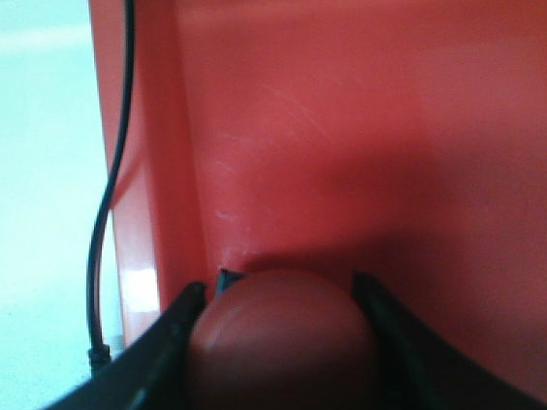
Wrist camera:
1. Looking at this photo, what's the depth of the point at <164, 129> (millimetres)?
It's about 164mm away.
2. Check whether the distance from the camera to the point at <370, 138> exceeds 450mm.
nope
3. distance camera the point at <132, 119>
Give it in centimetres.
It's roughly 15.3cm from the lens.
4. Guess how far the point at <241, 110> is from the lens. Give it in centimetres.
It's 18.2cm away.
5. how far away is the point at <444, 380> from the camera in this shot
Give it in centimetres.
It's 7.1cm away.
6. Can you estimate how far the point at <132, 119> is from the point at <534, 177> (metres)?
They're about 0.150m apart.
